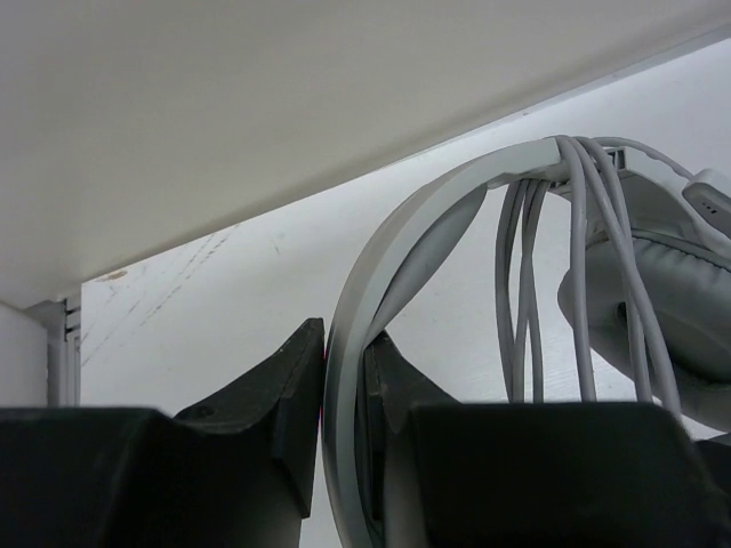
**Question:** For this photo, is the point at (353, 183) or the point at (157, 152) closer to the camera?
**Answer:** point at (157, 152)

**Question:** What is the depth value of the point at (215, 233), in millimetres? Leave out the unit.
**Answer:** 617

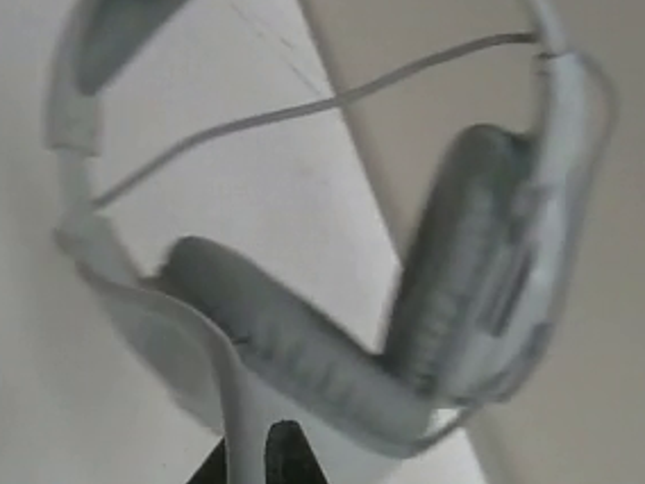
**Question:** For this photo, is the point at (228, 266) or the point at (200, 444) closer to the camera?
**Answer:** point at (228, 266)

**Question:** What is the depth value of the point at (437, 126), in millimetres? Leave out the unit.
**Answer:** 723

